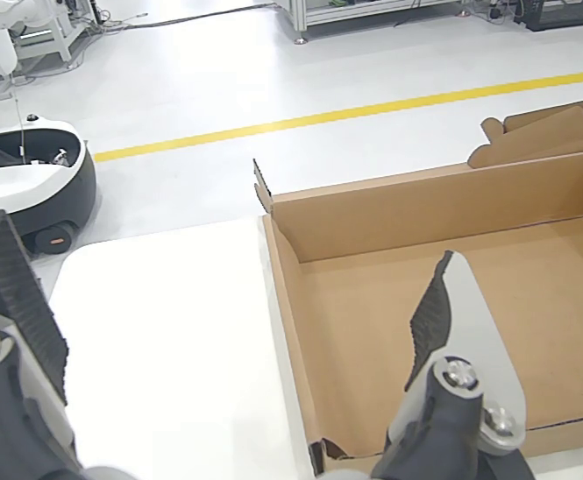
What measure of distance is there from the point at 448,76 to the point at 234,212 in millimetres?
1472

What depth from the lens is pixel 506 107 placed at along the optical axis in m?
2.049

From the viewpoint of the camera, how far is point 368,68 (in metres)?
2.491

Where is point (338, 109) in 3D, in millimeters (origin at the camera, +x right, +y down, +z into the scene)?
(237, -660, 2162)

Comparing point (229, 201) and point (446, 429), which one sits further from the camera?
point (229, 201)

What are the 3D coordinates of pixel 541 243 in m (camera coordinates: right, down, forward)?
(0.229, 0.003, 0.420)

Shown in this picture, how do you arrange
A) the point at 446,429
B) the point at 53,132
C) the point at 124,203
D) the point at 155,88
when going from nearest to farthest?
the point at 446,429
the point at 53,132
the point at 124,203
the point at 155,88

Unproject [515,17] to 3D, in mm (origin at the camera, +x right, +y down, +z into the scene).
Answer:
(1445, -1445, 2861)

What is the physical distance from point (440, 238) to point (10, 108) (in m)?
3.231

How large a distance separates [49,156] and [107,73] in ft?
5.490

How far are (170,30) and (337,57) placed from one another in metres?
1.675

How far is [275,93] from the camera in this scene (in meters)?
2.364

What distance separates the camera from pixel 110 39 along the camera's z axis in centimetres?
347.3

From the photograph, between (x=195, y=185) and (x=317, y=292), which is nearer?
(x=317, y=292)

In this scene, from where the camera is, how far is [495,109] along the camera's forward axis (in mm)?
2045

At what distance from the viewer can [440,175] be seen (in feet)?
1.347

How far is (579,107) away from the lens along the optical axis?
1.464ft

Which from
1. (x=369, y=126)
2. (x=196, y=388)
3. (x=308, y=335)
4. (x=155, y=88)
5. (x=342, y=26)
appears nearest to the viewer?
(x=308, y=335)

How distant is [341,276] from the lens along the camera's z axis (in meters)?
0.406

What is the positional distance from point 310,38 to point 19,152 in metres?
2.171

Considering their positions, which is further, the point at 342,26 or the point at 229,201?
the point at 342,26

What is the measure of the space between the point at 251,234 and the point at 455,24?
2.981m

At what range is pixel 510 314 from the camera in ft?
1.191
